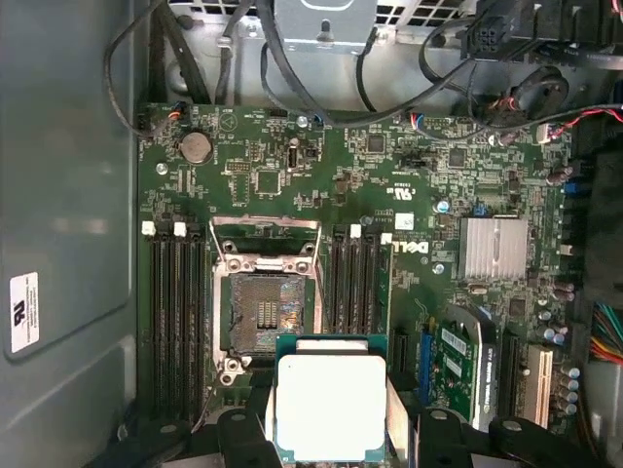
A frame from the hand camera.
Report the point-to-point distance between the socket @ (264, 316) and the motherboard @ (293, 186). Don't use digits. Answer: nine centimetres
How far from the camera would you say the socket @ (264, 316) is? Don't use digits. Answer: twenty-seven centimetres
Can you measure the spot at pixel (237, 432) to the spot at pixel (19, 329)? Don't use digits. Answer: twelve centimetres
